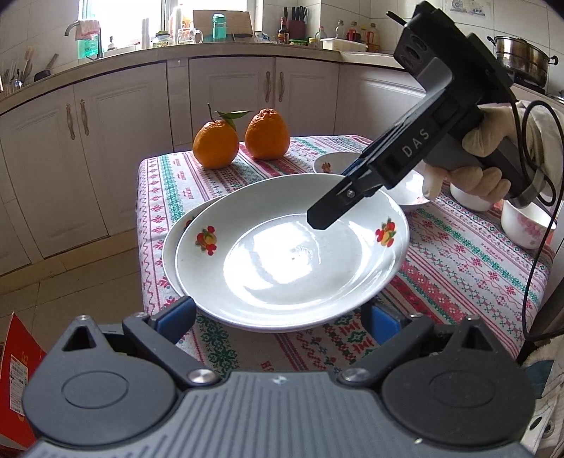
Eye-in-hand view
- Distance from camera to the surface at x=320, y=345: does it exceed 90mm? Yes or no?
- yes
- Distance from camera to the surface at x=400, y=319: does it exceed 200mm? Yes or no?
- no
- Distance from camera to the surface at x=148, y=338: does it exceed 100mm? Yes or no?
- no
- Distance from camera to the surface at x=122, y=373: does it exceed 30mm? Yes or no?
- yes
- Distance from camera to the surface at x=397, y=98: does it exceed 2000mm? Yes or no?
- no
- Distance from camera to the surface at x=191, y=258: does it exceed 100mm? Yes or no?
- yes
